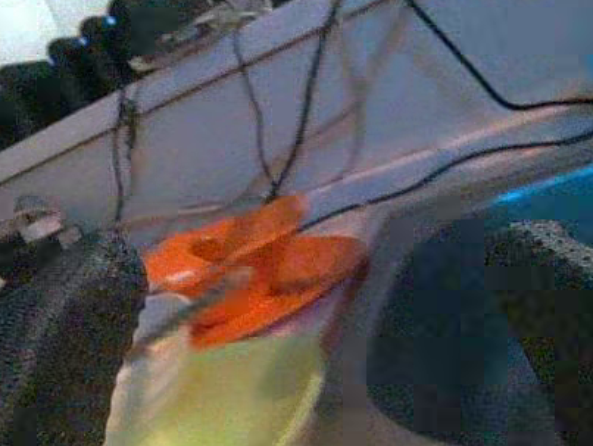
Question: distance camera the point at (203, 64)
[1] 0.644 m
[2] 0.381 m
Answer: [1] 0.644 m

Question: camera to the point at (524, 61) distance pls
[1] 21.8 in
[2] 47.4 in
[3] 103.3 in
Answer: [1] 21.8 in

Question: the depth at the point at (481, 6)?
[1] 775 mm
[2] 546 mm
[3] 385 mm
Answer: [2] 546 mm

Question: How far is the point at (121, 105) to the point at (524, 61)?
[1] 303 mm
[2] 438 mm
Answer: [2] 438 mm

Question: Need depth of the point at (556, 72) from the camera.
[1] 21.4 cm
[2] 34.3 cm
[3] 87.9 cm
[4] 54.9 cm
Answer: [4] 54.9 cm

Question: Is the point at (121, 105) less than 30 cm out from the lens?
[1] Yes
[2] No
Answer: [2] No

